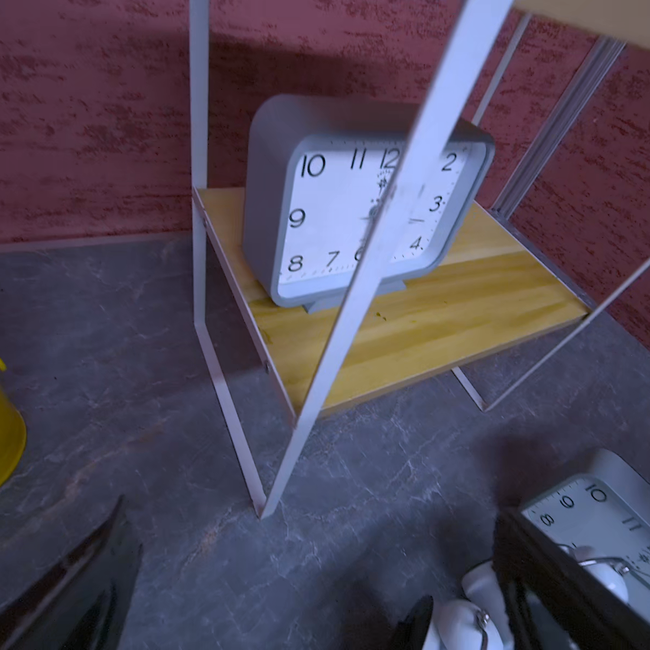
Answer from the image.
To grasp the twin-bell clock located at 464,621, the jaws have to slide right.
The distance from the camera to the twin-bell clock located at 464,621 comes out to 20.4cm.
